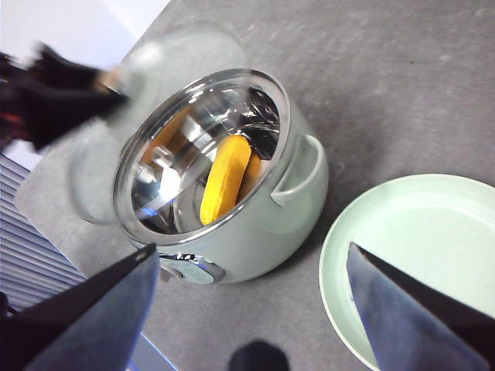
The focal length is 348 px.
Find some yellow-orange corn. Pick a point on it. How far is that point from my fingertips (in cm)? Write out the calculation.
Where the fingertips would meet: pixel (253, 251), depth ≈ 13.4 cm
Yellow-orange corn: pixel (222, 177), depth ≈ 41.4 cm
Forward = object depth − fingertip depth = 41.4 − 13.4 = 28.0 cm
Right of the fingertips ≈ -3.6 cm
Down from the fingertips ≈ -3.4 cm
Total distance = √(forward² + right² + down²) = √(28.0² + (-3.6)² + (-3.4)²) = 28.4 cm
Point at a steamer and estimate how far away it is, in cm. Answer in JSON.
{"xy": [298, 208], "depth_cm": 35.7}
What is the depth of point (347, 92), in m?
0.518
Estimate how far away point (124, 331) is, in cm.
10.2
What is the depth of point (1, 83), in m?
0.288
